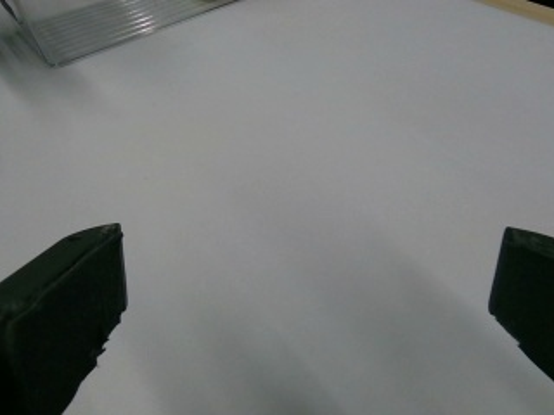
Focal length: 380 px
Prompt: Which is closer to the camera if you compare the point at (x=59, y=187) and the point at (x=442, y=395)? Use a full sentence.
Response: Out of the point at (x=59, y=187) and the point at (x=442, y=395), closest to the camera is the point at (x=442, y=395).

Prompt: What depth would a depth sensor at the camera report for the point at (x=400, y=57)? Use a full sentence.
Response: Relative to the camera, the point at (x=400, y=57) sits at a depth of 30.8 centimetres.

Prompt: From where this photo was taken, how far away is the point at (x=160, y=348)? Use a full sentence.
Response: The point at (x=160, y=348) lies at roughly 16.1 centimetres from the camera.

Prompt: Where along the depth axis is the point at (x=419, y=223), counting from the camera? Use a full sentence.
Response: The point at (x=419, y=223) appears at a camera distance of 20.1 centimetres.

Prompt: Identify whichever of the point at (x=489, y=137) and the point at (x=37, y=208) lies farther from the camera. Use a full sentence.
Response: Of the point at (x=489, y=137) and the point at (x=37, y=208), the one sitting further away is the point at (x=489, y=137).

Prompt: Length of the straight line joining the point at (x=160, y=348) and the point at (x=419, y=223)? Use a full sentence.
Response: Going straight from the point at (x=160, y=348) to the point at (x=419, y=223) covers 14.2 centimetres.

